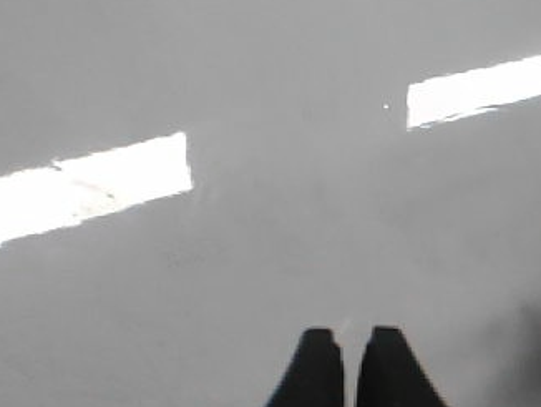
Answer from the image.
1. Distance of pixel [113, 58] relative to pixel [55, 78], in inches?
1.0 inches
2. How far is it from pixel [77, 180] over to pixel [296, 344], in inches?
3.8 inches
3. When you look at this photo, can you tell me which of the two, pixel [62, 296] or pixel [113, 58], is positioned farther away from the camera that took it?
pixel [113, 58]
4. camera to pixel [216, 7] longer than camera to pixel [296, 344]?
yes
